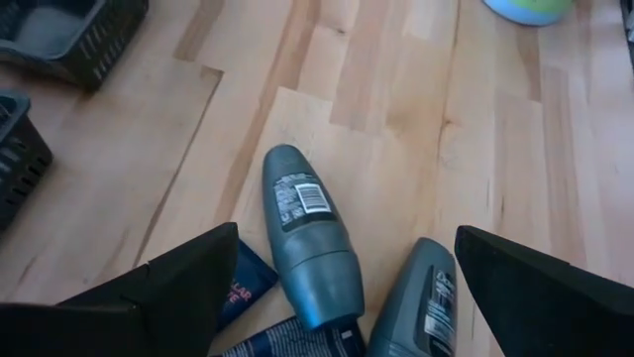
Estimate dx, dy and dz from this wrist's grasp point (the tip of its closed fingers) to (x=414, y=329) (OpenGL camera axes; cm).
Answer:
(3.7, -5.5, -5.0)

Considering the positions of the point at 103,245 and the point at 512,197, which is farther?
the point at 512,197

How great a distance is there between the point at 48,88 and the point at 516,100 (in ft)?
1.20

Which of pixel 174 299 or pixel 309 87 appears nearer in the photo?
pixel 174 299

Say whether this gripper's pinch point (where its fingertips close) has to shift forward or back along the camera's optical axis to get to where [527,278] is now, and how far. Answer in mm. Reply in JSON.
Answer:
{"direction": "back", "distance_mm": 34}

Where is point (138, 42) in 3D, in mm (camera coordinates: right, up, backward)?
(-141, 108, -247)

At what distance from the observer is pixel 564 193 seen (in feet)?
0.81

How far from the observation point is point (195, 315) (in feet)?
0.25

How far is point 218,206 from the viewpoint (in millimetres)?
208

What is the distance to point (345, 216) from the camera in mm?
217

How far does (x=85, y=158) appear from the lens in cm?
20.8

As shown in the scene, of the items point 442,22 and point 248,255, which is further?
point 442,22

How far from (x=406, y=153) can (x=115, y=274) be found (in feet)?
0.68

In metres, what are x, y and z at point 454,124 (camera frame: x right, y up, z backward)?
(0.108, 0.046, -0.257)

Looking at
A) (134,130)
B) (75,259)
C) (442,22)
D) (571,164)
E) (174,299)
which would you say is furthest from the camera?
(442,22)

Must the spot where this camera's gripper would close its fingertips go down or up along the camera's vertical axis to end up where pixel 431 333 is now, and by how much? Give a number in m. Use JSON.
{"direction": "down", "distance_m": 0.057}

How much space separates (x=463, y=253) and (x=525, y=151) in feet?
0.66

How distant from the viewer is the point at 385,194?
8.92 inches

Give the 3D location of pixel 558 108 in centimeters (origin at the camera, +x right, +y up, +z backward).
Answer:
(20.9, 6.4, -27.8)

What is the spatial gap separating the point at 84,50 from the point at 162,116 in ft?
0.19

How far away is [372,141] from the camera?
0.792ft

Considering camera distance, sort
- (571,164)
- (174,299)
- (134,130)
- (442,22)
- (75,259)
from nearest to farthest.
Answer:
(174,299) → (75,259) → (134,130) → (571,164) → (442,22)

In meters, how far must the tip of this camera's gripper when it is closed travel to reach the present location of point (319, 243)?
0.06

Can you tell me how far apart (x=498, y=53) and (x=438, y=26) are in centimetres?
6.1

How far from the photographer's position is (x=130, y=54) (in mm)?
242

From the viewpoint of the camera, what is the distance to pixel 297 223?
6.91 inches

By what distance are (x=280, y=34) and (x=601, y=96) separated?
0.30 metres
